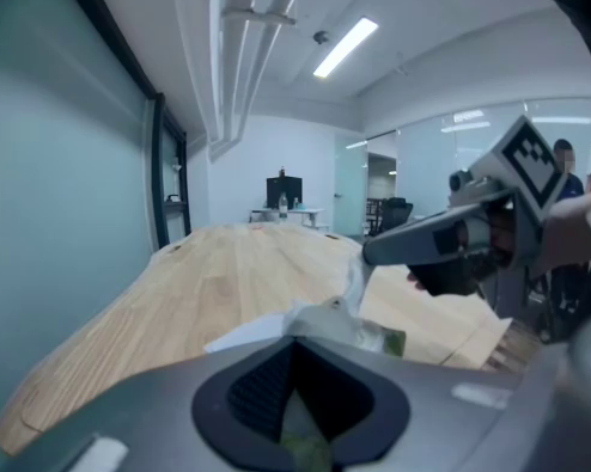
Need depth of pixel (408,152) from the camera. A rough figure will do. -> That's 2.9 m.
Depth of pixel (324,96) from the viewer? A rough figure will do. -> Close to 3.3 m.
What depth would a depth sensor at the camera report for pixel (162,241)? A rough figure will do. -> The depth is 1.2 m.
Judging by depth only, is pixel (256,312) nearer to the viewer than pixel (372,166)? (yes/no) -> yes
